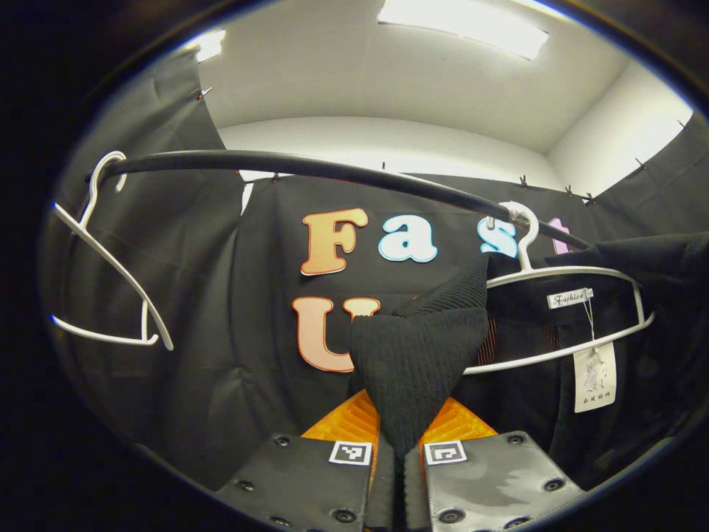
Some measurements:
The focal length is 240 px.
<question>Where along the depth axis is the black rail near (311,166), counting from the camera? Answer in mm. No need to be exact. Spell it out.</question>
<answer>One hundred eighty millimetres</answer>
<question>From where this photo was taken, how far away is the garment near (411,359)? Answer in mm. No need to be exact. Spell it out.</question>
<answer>One hundred twenty millimetres</answer>
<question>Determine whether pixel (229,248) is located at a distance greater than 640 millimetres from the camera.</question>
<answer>Yes</answer>
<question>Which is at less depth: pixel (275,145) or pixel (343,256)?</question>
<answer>Pixel (343,256)</answer>
